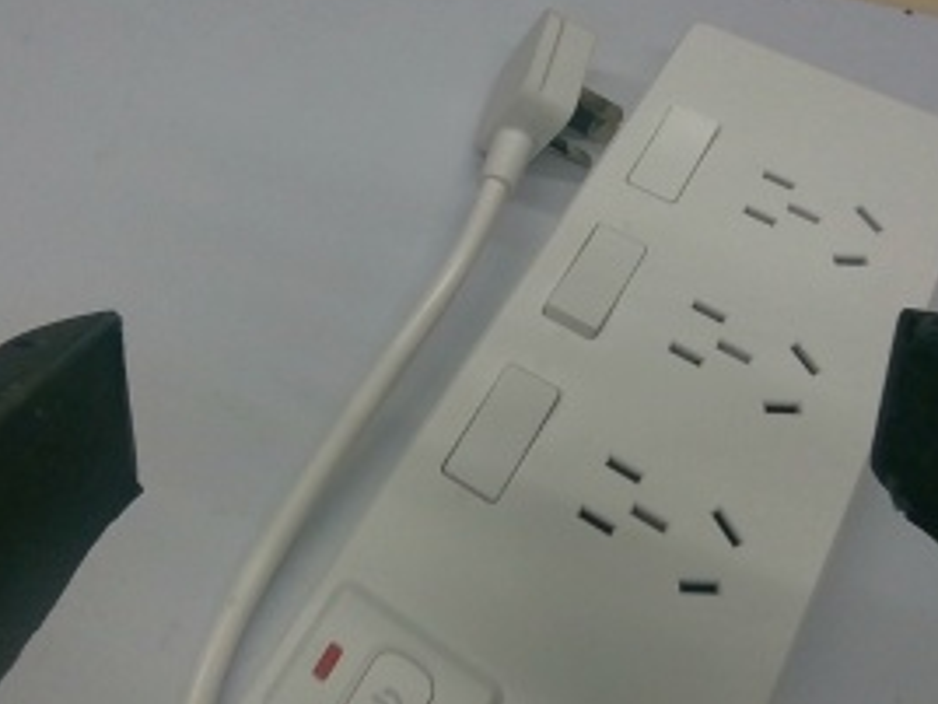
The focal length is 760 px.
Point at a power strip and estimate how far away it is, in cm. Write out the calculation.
Location: (582, 558)
Endpoints: (483, 336), (825, 556)
Apparent size = sqrt((825 - 483)**2 + (556 - 336)**2) = 407 px
True size ~ 8.4 cm
Depth = focal length * true size / apparent size = 760 * 8.4 / 407 = 15.7 cm
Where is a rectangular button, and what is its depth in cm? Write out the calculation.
Location: (516, 408)
Endpoints: (469, 485), (534, 377)
Apparent size = sqrt((534 - 469)**2 + (485 - 377)**2) = 126 px
True size ~ 2.8 cm
Depth = focal length * true size / apparent size = 760 * 2.8 / 126 = 16.9 cm
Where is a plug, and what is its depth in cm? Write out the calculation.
Location: (547, 110)
Endpoints: (516, 184), (590, 37)
Apparent size = sqrt((590 - 516)**2 + (184 - 37)**2) = 165 px
True size ~ 4.7 cm
Depth = focal length * true size / apparent size = 760 * 4.7 / 165 = 21.6 cm
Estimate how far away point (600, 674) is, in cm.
14.5
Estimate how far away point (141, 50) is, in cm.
26.1
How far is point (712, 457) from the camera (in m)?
0.163
